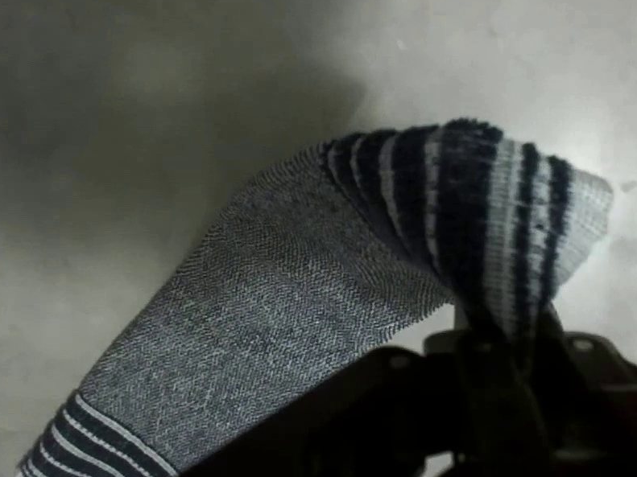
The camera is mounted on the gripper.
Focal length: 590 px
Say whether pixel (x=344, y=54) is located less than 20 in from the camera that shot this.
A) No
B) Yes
B

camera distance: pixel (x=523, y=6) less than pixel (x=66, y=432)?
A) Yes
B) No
A

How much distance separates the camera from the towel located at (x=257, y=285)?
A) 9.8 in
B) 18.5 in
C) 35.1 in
B

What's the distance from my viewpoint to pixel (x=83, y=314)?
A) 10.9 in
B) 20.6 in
B

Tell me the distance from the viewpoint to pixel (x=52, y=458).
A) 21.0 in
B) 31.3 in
A

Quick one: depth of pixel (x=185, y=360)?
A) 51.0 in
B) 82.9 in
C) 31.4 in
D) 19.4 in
D

